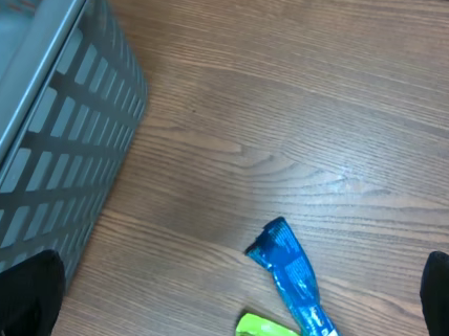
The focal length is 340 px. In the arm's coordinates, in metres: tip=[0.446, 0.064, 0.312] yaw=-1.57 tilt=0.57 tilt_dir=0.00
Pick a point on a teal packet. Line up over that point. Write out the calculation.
Teal packet: pixel (274, 250)
Going straight down, the gripper lands at: (235, 209)
Gap right in the image ≈ 0.043 m
Gap up in the image ≈ -0.044 m
Image right, in the arm's axes = (cos(yaw), sin(yaw)) = (cos(-1.57), sin(-1.57)) = (0.001, -1.000)
Image up, in the arm's axes = (-sin(yaw), cos(yaw)) = (1.000, 0.001)
Move = gap right × image right + gap up × image up = 0.043 × (0.001, -1.000) + (-0.044) × (1.000, 0.001) = (-0.044, -0.043) m
Target = tip + move = (0.446, 0.064) + (-0.044, -0.043) = (0.402, 0.021) m
Distance to move = √((-0.044)² + (-0.043)²) = 0.062 m
Already lined up (within 0.02 m)? 0.062 ≥ 0.02, so no
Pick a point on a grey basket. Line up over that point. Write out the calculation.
Grey basket: pixel (24, 87)
Going straight down, the gripper lands at: (235, 209)
Gap right in the image ≈ -0.095 m
Gap up in the image ≈ 0.067 m
Image right, in the arm's axes = (cos(yaw), sin(yaw)) = (cos(-1.57), sin(-1.57)) = (0.001, -1.000)
Image up, in the arm's axes = (-sin(yaw), cos(yaw)) = (1.000, 0.001)
Move = gap right × image right + gap up × image up = -0.095 × (0.001, -1.000) + 0.067 × (1.000, 0.001) = (0.067, 0.095) m
Target = tip + move = (0.446, 0.064) + (0.067, 0.095) = (0.513, 0.159) m
Distance to move = √(0.067² + 0.095²) = 0.116 m
Already lined up (within 0.02 m)? 0.116 ≥ 0.02, so no
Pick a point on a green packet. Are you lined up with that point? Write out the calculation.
Green packet: pixel (253, 322)
Going straight down, the gripper lands at: (235, 209)
Gap right in the image ≈ 0.021 m
Gap up in the image ≈ -0.128 m
Image right, in the arm's axes = (cos(yaw), sin(yaw)) = (cos(-1.57), sin(-1.57)) = (0.001, -1.000)
Image up, in the arm's axes = (-sin(yaw), cos(yaw)) = (1.000, 0.001)
Move = gap right × image right + gap up × image up = 0.021 × (0.001, -1.000) + (-0.128) × (1.000, 0.001) = (-0.128, -0.021) m
Target = tip + move = (0.446, 0.064) + (-0.128, -0.021) = (0.318, 0.043) m
Distance to move = √((-0.128)² + (-0.021)²) = 0.130 m
Lined up (within 0.02 m)? 0.130 ≥ 0.02, so no
